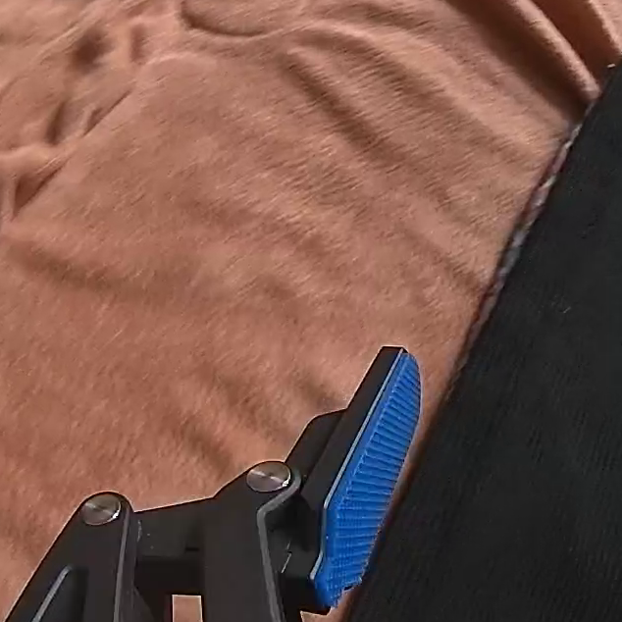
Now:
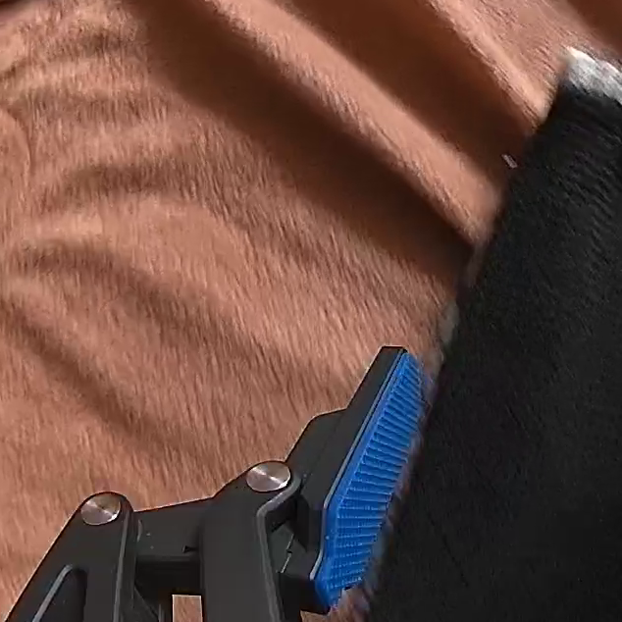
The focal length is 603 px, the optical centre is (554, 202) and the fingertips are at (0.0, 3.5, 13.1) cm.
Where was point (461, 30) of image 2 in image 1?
[586, 0]
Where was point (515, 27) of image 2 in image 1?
[610, 11]
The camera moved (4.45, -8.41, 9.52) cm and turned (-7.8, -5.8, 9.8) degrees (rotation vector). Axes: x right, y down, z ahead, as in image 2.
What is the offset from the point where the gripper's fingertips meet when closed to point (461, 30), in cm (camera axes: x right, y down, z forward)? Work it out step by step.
In image 1: (586, 0)
Lens distortion: small
Without the rotation = (586, 0) rotated by (7.8, 5.8, -9.8) degrees = (607, -106)
Parallax in x = 607 - 461 = 146 px
Pixels from centre = 607 - 554 = 53 px
Depth = (focal length * move right - pixels from centre * move ahead) / parallax = (603 * 4.45 - 53 * 9.52) / 146 = (2683.35 - 504.56) / 146 = 2178.79 / 146 = 14.9 cm
Right of the camera ~ -2.4 cm
Down from the camera ~ -4.4 cm
Offset = (right, down, depth) - fingertips = (-2.4, -4.4, 14.9) - (0.0, 3.5, 13.1) = (-2.4, -7.9, 1.8) cm
If I closed now, would that point be between the fingertips? no
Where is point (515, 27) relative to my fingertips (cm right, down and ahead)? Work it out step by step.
In image 1: (610, 11)
Lens distortion: too large to triangulate
Estimated depth ~ 15.6 cm
Right of the camera ~ -1.0 cm
Down from the camera ~ -4.7 cm
Offset = (right, down, depth) - fingertips = (-1.0, -4.7, 15.6) - (0.0, 3.5, 13.1) = (-1.0, -8.2, 2.5) cm
If I closed now, would that point be between the fingertips? no
